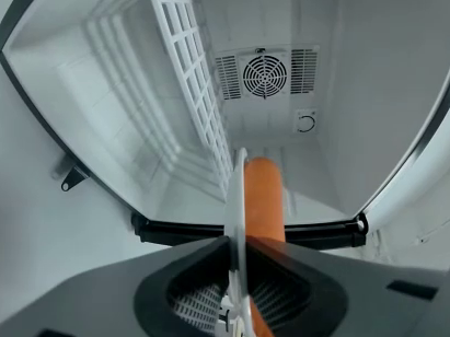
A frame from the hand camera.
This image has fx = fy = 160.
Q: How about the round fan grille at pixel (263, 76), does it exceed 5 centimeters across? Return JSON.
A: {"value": true}
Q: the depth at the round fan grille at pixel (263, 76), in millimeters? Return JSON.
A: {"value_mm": 310}
